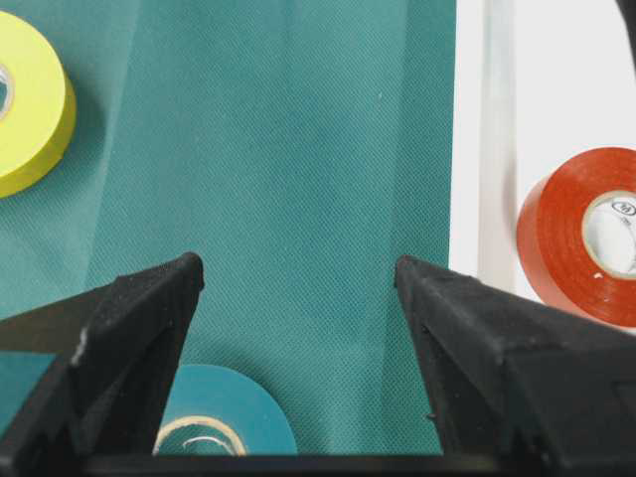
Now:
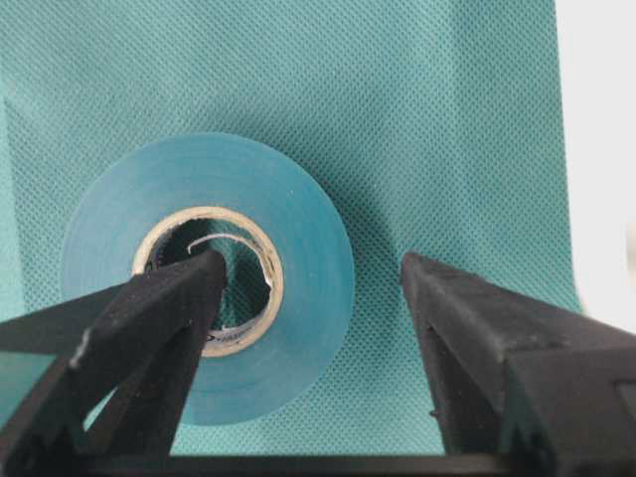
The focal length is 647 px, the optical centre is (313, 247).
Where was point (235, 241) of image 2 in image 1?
[214, 442]
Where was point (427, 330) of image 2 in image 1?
on the gripper
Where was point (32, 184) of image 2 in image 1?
hidden
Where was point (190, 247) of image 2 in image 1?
[184, 444]
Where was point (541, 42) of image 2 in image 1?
hidden
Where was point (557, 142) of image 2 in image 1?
hidden
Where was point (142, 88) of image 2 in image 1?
hidden
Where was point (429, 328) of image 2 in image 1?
on the gripper
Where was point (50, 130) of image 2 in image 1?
hidden
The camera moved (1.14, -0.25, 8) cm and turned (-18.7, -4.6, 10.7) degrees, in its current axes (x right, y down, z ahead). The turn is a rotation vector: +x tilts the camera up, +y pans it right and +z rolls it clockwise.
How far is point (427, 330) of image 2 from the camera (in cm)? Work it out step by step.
In image 1: it moves with the camera, so can't triangulate
Estimated depth ≈ 14.0 cm
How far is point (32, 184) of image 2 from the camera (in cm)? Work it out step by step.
In image 1: hidden, so can't triangulate
Estimated depth ≈ 17.4 cm
